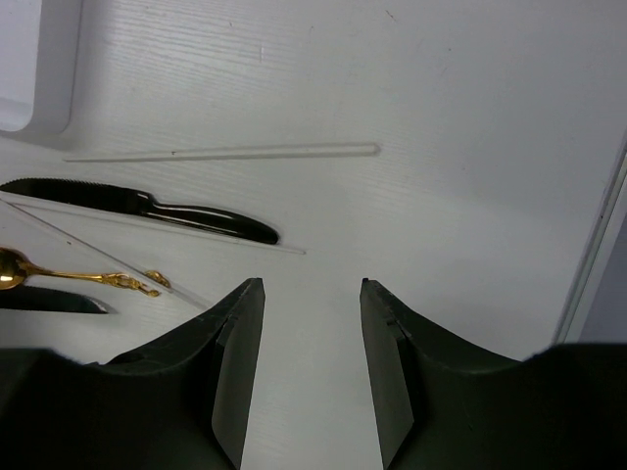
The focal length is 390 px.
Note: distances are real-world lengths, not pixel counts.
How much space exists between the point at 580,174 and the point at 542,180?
0.03m

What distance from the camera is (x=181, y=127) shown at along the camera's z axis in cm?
27.8

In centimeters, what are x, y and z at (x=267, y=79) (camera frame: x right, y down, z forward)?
(-2.9, -10.7, 26.9)

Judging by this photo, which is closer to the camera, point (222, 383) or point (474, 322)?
point (222, 383)

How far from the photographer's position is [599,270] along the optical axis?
11.16 inches

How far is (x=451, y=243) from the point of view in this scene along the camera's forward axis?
282 mm

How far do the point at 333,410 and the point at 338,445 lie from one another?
1.25 inches

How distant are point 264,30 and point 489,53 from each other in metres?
0.15

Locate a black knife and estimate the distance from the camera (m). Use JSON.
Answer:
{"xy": [148, 205], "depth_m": 0.288}

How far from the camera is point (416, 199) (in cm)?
27.8

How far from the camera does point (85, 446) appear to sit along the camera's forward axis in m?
0.04

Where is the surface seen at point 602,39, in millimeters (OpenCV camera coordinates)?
(195, -129, 254)

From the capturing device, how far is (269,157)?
27.7 cm

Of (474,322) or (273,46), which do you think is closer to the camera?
(273,46)

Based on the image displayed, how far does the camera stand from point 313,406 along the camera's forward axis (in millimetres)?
311

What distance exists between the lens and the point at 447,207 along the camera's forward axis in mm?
278

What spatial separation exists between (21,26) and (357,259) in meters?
0.29

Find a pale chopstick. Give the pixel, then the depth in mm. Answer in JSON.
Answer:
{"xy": [224, 151], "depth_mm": 278}

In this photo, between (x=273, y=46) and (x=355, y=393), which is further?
(x=355, y=393)
